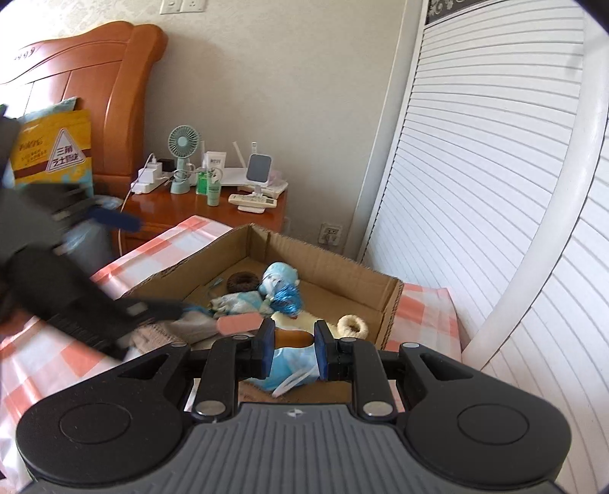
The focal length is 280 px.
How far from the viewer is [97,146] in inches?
27.91

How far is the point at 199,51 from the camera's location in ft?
2.415

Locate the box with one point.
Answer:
(388, 304)

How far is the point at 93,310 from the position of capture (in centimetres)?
12.1

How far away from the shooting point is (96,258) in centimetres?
63.2

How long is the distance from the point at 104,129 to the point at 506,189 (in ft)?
3.461

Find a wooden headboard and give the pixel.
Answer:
(95, 84)

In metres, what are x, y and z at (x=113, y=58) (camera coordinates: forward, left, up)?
(0.612, 0.605, 0.674)

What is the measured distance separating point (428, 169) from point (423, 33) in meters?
0.514

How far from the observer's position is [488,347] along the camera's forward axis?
0.310m

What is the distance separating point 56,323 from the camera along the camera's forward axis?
0.329ft

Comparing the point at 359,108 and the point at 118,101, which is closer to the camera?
the point at 118,101

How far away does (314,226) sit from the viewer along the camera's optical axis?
111.7cm

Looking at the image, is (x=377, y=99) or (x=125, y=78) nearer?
(x=125, y=78)

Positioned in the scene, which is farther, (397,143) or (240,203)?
(397,143)

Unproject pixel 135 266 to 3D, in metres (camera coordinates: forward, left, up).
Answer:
(0.409, 0.260, -0.010)

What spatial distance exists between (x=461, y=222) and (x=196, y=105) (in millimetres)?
897

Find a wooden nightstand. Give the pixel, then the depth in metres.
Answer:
(206, 207), 0.759 metres

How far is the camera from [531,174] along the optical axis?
0.291 meters

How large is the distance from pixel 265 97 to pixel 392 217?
1.908 ft
